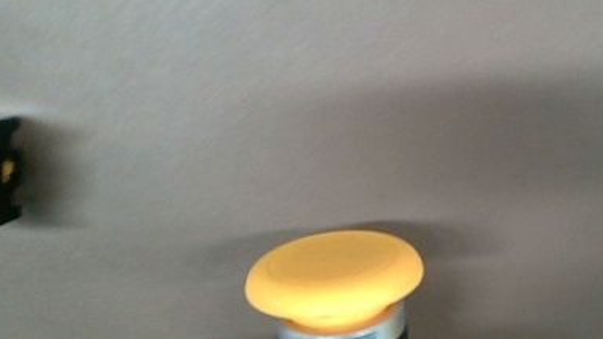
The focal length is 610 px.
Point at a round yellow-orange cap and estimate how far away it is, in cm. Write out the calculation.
Location: (328, 281)
Opposite edges: (251, 302), (421, 259)
Size in the image = sqrt((421 - 251)^2 + (302 - 259)^2) = 175 px
Real size: about 3.8 cm
Depth = focal length * real size / size in the image = 610 * 3.8 / 175 = 13.2 cm
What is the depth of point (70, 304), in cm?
17.7
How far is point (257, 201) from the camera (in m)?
0.169
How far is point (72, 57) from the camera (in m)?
0.163
